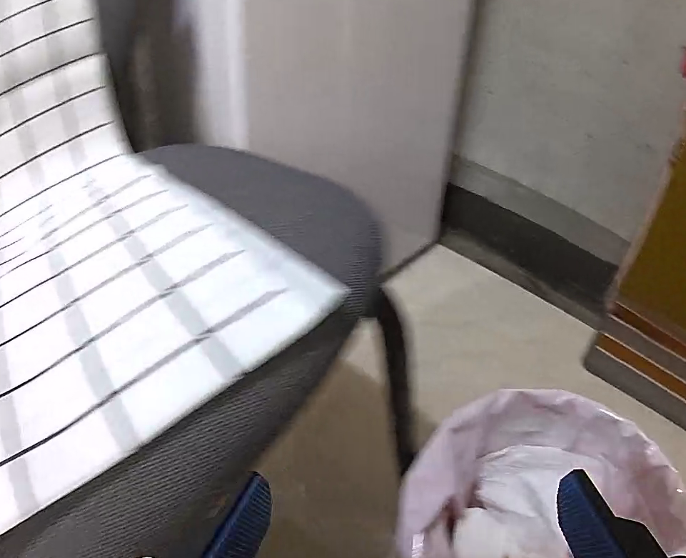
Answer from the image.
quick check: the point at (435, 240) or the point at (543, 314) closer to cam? The point at (543, 314) is nearer.
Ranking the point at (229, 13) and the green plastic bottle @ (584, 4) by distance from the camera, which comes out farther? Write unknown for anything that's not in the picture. unknown
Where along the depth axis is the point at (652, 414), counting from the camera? Looks like 25.8 inches.
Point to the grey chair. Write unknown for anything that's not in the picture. (280, 220)
